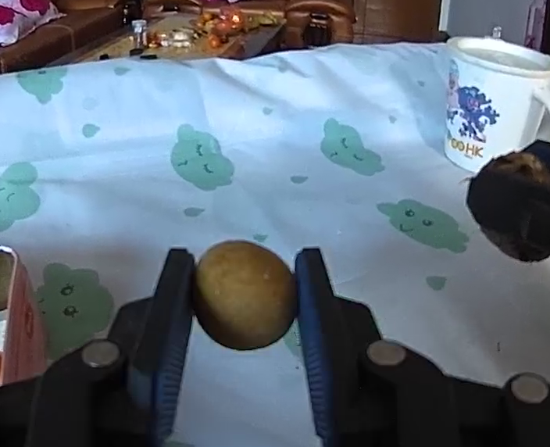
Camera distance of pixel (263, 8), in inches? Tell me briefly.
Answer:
The z-distance from the camera to pixel (263, 8) is 116.9 in.
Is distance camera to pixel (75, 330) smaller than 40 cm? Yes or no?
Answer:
Yes.
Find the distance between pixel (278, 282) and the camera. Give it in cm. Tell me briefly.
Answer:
Pixel (278, 282) is at a depth of 11.2 cm.
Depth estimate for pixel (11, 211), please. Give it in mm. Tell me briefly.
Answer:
Seen from the camera, pixel (11, 211) lies at a depth of 288 mm.
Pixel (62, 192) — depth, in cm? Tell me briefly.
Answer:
The depth of pixel (62, 192) is 30.6 cm.
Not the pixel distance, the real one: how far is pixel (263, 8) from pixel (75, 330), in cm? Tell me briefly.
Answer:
Between pixel (263, 8) and pixel (75, 330), the distance is 313.0 cm.
